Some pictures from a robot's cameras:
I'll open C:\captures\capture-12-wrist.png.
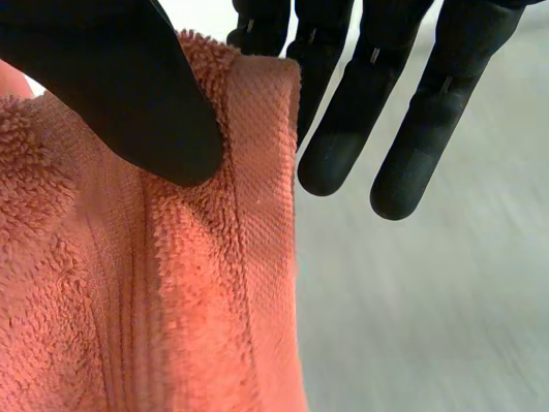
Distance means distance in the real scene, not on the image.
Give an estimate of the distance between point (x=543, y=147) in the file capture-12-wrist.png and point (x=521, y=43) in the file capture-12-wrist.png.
About 9.8in
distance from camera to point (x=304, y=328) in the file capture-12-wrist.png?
About 22.7in
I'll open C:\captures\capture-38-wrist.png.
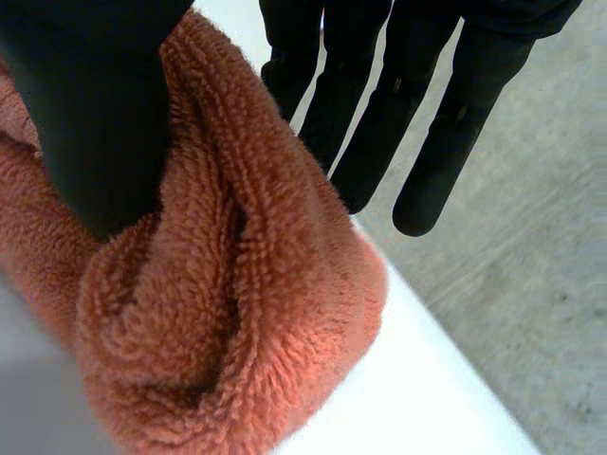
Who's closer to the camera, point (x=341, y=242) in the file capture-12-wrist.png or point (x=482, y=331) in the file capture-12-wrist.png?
Point (x=482, y=331) in the file capture-12-wrist.png
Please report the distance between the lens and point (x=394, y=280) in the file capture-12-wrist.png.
About 23.1in
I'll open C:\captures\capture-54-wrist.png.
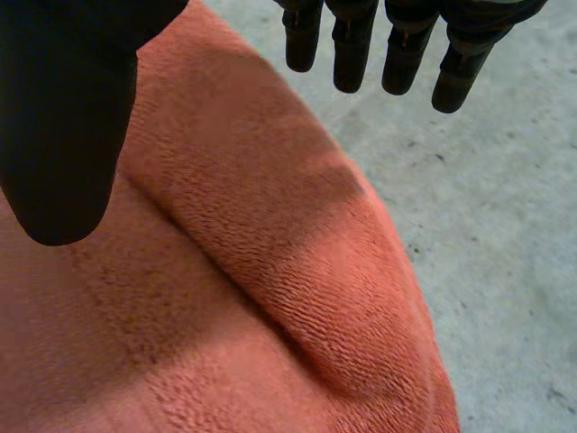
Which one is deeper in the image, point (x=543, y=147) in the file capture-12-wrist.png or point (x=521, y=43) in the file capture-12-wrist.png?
Point (x=521, y=43) in the file capture-12-wrist.png
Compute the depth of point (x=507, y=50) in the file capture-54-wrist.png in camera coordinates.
About 16.4in
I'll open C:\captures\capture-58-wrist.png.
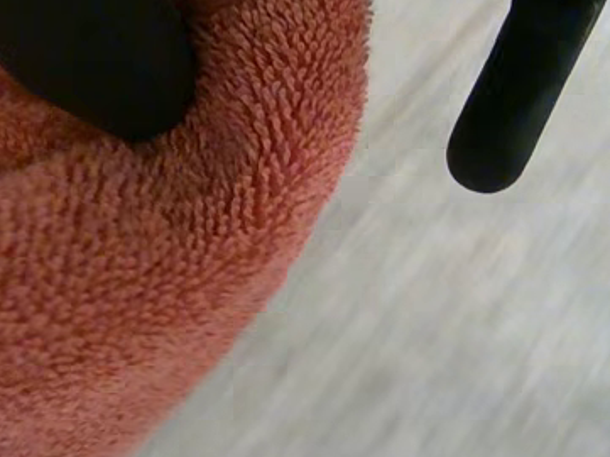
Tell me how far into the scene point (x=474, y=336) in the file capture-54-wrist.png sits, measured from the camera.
About 15.9in
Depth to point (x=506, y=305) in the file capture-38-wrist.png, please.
About 20.4in
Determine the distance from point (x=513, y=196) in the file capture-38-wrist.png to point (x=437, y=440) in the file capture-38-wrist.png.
About 15.7in
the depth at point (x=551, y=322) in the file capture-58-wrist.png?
About 22.9in
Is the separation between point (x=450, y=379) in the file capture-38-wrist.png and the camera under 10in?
Nope
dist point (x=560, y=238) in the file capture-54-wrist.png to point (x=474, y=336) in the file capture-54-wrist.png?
About 5.6in
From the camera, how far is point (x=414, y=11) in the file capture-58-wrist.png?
About 27.7in
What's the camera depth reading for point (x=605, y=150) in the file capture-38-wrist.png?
About 19.4in
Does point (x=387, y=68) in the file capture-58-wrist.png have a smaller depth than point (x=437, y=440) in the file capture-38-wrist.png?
Nope
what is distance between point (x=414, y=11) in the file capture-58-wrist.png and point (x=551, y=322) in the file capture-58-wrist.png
About 13.7in
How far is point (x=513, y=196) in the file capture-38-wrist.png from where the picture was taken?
About 21.3in
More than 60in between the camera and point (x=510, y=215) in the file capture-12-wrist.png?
Nope
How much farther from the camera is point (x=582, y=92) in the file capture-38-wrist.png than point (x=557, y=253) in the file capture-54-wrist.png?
5.5in
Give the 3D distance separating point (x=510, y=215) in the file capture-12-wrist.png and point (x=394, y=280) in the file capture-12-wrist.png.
About 7.8in
